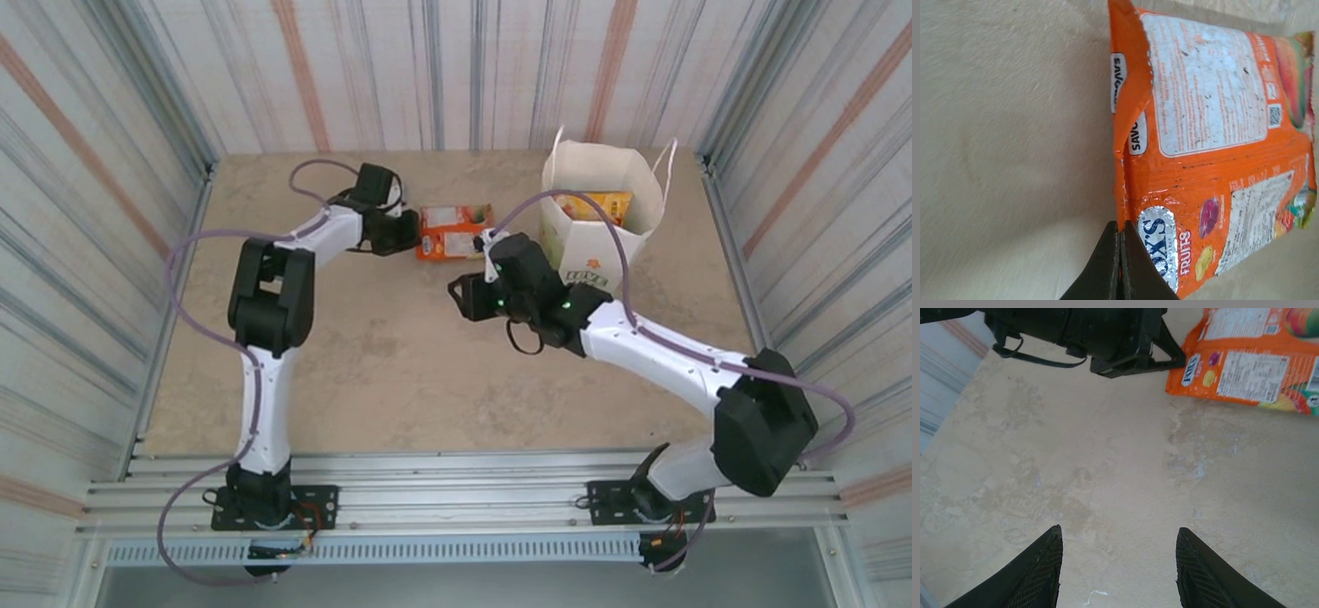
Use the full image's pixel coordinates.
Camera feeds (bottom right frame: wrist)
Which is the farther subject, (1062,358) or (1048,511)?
(1062,358)

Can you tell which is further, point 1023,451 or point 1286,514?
point 1023,451

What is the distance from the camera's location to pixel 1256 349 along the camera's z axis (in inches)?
10.34

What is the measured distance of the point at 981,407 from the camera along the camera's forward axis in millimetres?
486

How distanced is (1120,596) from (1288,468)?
0.21 metres

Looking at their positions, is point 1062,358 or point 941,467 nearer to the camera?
point 1062,358

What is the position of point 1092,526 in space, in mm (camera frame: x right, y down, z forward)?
(-31, 84, 294)

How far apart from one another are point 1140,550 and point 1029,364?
1.326 ft

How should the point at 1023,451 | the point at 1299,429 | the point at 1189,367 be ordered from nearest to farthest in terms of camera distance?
1. the point at 1299,429
2. the point at 1189,367
3. the point at 1023,451

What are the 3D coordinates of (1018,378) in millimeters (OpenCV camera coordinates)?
(-191, -150, 471)

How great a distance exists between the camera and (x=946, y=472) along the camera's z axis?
0.45 m

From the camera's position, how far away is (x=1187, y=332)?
0.35m

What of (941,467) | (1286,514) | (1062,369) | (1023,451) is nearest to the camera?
(1286,514)

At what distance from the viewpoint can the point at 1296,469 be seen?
0.23 meters

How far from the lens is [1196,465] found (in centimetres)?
27.1

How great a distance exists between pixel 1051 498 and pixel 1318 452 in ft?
1.00

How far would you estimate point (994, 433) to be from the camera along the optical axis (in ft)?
1.44

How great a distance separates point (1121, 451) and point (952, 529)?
30.6 centimetres

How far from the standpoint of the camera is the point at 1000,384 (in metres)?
0.49

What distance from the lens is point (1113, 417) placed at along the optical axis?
343 mm

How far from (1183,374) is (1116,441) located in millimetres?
118

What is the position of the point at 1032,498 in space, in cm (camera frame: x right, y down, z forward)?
(-12.1, 5.9, 34.8)

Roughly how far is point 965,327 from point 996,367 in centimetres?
15.1
